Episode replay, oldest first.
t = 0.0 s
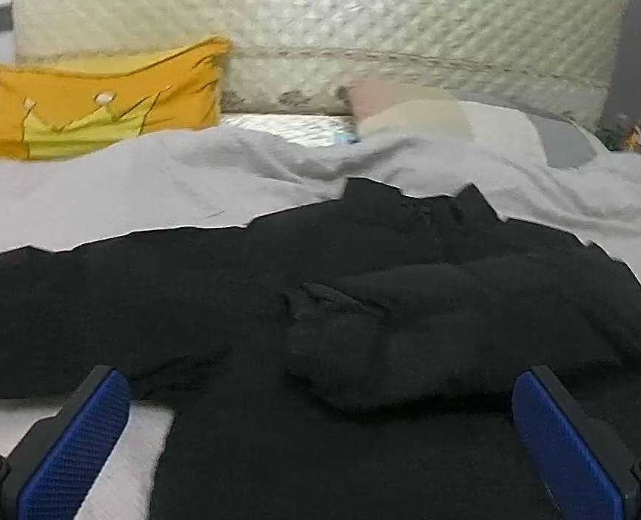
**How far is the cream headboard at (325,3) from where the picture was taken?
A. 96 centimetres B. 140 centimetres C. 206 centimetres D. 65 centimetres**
A. 96 centimetres

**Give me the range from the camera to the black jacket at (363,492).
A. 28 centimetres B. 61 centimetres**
A. 28 centimetres

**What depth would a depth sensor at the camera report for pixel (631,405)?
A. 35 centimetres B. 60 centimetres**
A. 35 centimetres

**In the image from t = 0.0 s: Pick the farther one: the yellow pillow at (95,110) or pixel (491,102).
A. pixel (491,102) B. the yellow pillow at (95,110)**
A. pixel (491,102)

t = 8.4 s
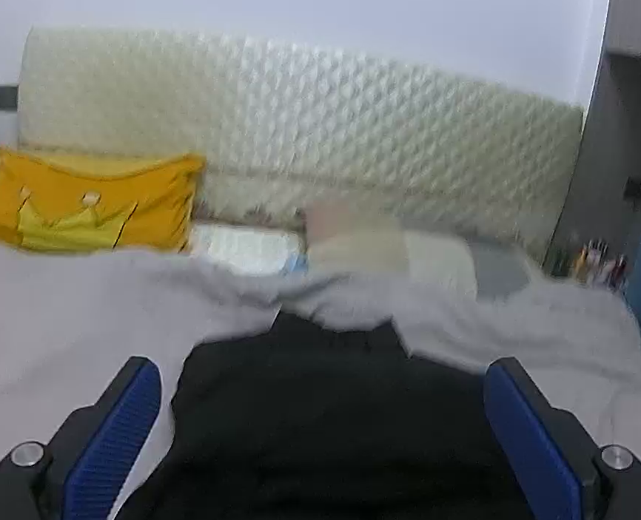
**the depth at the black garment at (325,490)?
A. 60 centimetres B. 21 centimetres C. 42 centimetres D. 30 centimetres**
C. 42 centimetres

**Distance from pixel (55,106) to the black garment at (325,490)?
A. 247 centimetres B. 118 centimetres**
B. 118 centimetres

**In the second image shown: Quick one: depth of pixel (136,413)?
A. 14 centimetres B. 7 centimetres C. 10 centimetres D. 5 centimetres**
C. 10 centimetres

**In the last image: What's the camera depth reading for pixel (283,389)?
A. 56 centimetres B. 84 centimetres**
A. 56 centimetres

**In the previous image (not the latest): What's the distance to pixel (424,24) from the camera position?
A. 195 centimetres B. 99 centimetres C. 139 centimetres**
B. 99 centimetres

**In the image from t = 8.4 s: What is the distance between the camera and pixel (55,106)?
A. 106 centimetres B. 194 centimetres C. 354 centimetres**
A. 106 centimetres

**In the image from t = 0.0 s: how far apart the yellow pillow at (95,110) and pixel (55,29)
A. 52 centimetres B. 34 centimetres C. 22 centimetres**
B. 34 centimetres

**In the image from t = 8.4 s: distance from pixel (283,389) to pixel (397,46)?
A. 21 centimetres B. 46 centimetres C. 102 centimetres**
C. 102 centimetres

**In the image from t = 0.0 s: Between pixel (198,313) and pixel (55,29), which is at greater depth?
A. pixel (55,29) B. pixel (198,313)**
A. pixel (55,29)

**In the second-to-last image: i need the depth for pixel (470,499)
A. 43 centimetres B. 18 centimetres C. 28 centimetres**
C. 28 centimetres

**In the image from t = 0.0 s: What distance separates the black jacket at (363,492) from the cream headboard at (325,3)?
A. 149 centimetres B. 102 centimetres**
B. 102 centimetres

